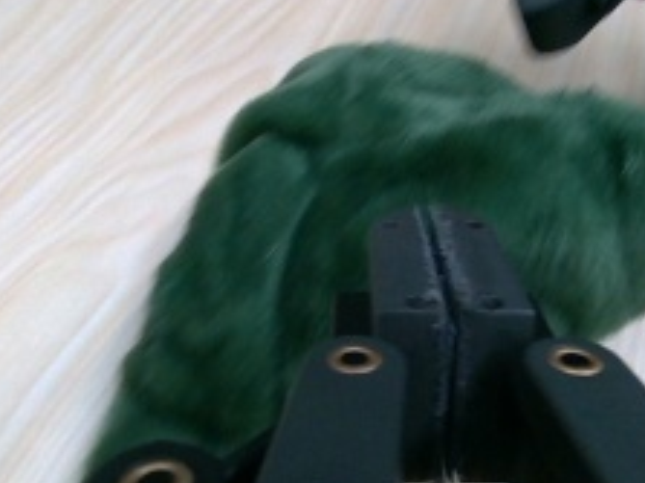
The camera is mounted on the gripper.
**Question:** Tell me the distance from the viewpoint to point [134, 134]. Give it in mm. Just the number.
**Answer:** 263

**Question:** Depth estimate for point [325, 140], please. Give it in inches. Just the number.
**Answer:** 7

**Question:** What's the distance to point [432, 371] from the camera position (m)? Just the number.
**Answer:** 0.08

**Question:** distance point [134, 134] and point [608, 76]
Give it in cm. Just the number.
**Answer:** 23

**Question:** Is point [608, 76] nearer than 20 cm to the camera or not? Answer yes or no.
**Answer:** no

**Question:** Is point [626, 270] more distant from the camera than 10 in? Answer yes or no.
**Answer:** no

